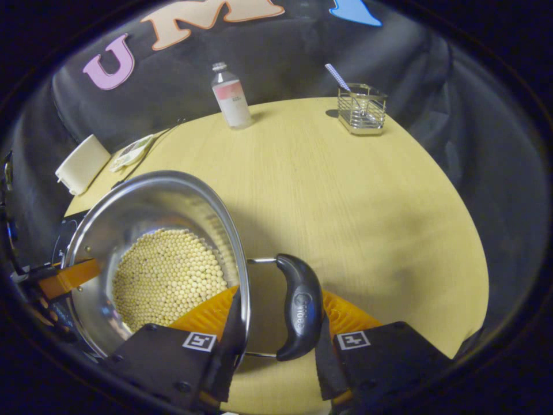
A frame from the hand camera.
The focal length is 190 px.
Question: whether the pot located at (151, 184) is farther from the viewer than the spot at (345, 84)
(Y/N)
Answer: N

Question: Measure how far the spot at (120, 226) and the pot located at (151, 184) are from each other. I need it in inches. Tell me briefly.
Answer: Roughly 3.8 inches in a straight line.

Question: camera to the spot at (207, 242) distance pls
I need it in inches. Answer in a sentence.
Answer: I'd say 7.5 inches.

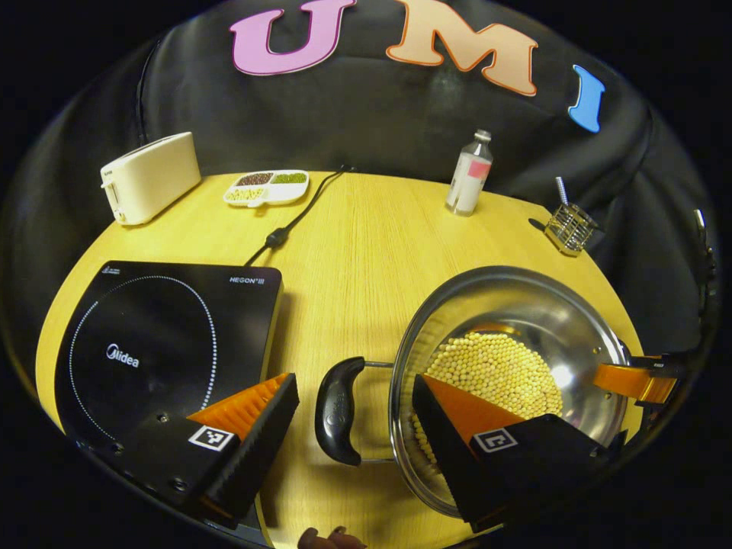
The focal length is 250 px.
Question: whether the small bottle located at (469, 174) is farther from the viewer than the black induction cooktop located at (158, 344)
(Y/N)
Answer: Y

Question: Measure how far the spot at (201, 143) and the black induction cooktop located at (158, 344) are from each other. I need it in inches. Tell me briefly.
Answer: Roughly 24.4 inches in a straight line.

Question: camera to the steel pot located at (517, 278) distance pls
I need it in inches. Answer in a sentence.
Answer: I'd say 7.7 inches.

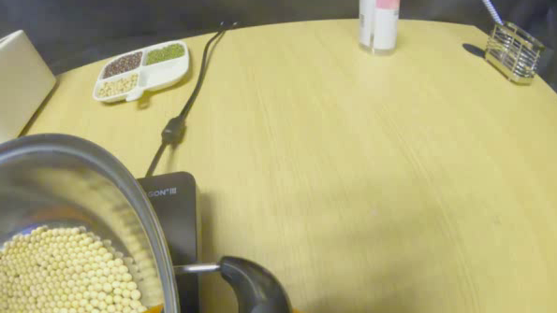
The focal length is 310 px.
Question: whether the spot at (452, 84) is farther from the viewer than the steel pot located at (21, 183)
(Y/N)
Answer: Y

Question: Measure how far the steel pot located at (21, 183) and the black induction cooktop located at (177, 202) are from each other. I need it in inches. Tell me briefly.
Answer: Roughly 5.0 inches in a straight line.

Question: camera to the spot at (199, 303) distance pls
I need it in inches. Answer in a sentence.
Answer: I'd say 6.3 inches.

